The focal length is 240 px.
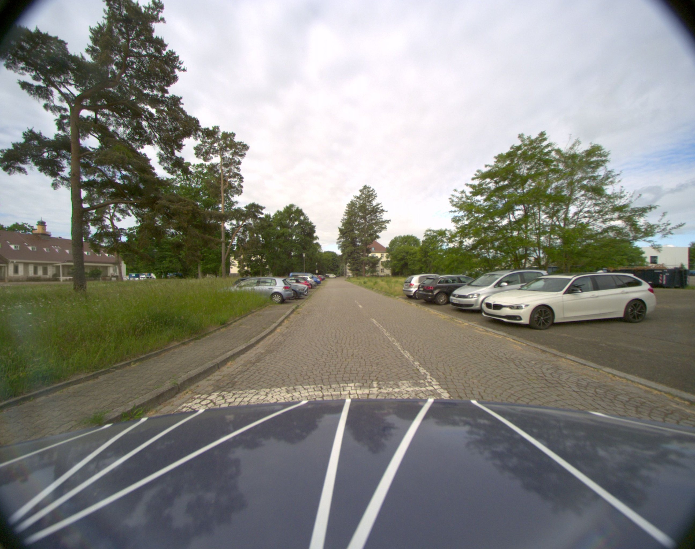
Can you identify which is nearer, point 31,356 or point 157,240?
point 31,356

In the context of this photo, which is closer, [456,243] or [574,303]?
[574,303]

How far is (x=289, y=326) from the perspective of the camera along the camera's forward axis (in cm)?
826

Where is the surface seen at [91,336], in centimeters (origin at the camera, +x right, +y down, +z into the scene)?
(-462, 107, 439)

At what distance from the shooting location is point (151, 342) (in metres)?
4.91

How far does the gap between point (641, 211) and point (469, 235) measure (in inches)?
373

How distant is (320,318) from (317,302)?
5593 mm

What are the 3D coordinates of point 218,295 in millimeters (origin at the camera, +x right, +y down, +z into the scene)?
(-4475, 637, 8389)

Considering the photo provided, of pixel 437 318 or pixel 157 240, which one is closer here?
pixel 437 318

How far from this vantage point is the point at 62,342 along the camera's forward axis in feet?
12.9

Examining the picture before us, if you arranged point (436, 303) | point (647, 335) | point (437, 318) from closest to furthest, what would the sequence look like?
point (647, 335), point (437, 318), point (436, 303)

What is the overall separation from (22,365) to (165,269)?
270 feet

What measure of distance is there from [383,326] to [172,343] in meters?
5.48

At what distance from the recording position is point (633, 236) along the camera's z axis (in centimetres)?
1318

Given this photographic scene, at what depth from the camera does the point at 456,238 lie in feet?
56.9

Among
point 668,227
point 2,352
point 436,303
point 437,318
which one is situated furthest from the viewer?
point 668,227

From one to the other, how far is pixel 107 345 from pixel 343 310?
8.10 metres

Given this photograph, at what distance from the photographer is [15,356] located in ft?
11.1

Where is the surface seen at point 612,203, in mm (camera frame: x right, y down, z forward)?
(16807, -4674, 15543)

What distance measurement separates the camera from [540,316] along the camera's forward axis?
20.7 ft

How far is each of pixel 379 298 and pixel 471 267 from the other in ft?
20.1

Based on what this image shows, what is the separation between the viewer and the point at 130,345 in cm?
445

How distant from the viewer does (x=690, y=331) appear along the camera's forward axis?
6.26 m
